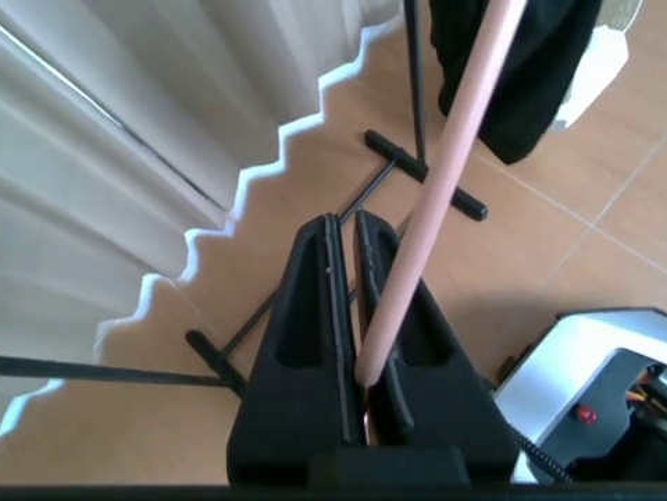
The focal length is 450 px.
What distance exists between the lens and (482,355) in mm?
1111

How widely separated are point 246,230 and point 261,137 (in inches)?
11.38

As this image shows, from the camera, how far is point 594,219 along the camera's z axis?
1.157m

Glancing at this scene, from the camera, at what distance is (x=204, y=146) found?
3.591 ft

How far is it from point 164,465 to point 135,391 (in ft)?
0.734

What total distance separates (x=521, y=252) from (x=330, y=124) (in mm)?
674

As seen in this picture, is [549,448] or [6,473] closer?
[549,448]

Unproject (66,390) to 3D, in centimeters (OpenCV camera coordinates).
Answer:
(-81.2, 42.4, 132.3)

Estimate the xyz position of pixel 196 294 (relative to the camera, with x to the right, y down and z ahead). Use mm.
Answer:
(-406, 130, 1321)

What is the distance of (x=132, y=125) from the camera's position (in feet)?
2.982

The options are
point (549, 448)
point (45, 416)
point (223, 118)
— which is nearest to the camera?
point (549, 448)

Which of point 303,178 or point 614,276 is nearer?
point 614,276

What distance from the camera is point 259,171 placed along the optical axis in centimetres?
139.9

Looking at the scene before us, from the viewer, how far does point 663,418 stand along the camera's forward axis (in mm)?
818

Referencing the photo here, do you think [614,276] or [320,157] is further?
[320,157]

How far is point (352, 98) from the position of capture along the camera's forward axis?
1.416m

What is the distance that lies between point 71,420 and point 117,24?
3.671 ft

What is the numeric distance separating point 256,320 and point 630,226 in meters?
0.979

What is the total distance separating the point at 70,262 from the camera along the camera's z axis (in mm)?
1022

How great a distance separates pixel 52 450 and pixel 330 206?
108.5cm

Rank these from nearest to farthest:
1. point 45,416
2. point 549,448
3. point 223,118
point 549,448 → point 223,118 → point 45,416

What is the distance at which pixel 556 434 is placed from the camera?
32.83 inches

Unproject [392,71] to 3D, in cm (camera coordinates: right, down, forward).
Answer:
(18.3, -55.9, 142.4)
